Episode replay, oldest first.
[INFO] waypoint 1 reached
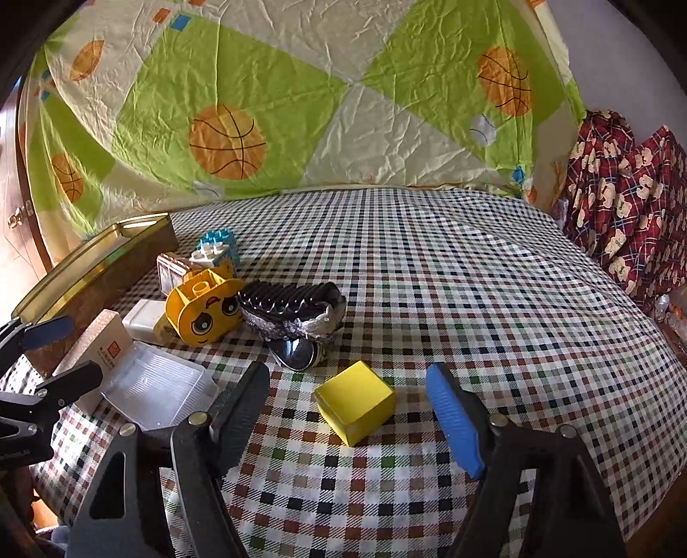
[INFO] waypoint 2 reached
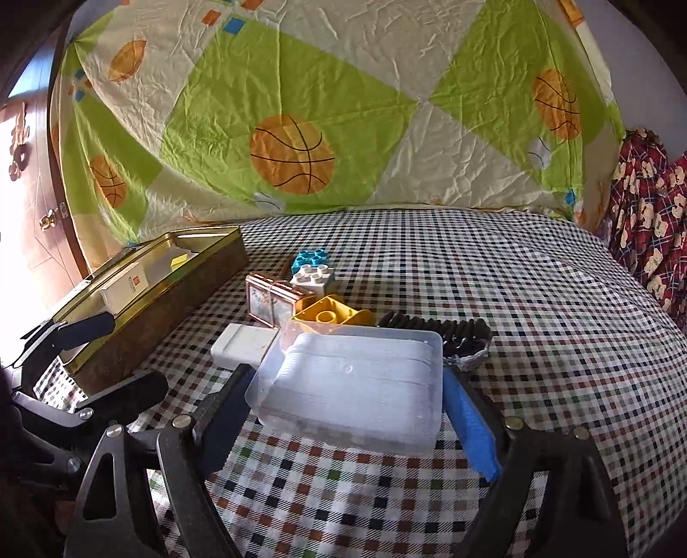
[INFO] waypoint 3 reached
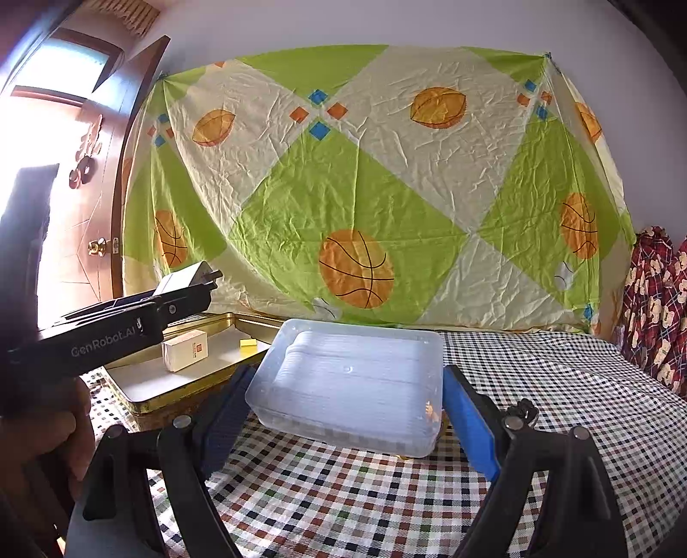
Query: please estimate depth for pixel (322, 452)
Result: 0.196 m
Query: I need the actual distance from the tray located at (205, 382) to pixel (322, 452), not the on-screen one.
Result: 0.123 m
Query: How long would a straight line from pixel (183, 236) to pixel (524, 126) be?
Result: 0.898 m
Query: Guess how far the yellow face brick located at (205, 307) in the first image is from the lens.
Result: 0.159 m
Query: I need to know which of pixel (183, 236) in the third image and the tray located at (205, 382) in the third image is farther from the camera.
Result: pixel (183, 236) in the third image
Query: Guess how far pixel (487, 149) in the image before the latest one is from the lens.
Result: 0.379 m
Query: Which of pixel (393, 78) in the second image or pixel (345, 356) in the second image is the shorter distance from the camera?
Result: pixel (345, 356) in the second image
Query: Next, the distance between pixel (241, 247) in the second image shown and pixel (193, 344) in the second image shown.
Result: 0.163 m
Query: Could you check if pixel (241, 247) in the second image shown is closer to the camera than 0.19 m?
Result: no
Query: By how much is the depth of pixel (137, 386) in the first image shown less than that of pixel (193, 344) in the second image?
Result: 0.094 m
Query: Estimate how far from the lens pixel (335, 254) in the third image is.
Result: 0.533 m
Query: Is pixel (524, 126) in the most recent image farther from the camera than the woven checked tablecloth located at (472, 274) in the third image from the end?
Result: yes
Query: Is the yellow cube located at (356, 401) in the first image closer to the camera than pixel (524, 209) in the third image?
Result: yes
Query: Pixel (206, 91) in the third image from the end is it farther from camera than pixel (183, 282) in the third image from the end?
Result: yes
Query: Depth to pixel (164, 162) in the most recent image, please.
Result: 0.563 m
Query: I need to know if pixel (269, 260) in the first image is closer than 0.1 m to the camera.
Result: no
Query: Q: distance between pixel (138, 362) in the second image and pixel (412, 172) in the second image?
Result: 0.487 m
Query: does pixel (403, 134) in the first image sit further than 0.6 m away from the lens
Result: no
